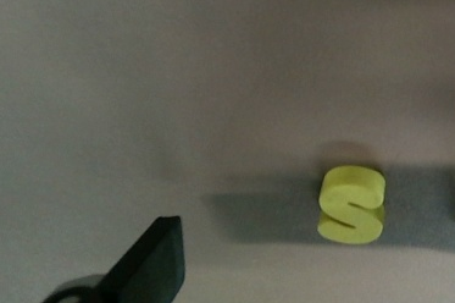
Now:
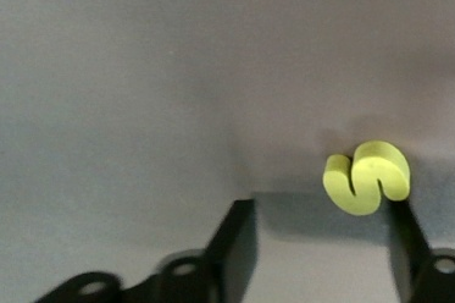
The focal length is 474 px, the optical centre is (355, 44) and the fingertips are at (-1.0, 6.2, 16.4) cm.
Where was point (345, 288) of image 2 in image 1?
[304, 285]
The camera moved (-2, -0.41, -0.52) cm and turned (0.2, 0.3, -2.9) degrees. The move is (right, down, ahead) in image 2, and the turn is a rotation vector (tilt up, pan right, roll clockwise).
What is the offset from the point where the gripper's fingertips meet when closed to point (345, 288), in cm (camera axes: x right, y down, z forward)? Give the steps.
Match in image 1: (304, 285)
Lens distortion: small
Without the rotation = (304, 285) rotated by (-0.2, -0.3, 2.9) degrees = (289, 284)
Disparity in x = 289 - 345 = -56 px
Pixels from centre = 289 - 355 = -66 px
Depth = (focal length * move right - pixels from centre * move ahead) / disparity = (474 * (-2) - (-66) * (-0.52)) / (-56) = (-948 - 34.32) / (-56) = -982.32 / (-56) = 17.5 cm
Right of the camera = (x - centre x) * depth / focal length = (345 - 355) * 17.5 / 474 = -0.4 cm
Down from the camera = (y - centre y) * depth / focal length = (288 - 44) * 17.5 / 474 = 9.0 cm
From the fingertips = (right, down, depth) - fingertips = (-0.4, 9.0, 17.5) - (-1.0, 6.2, 16.4) = (0.6, 2.8, 1.1) cm
Between the fingers? no
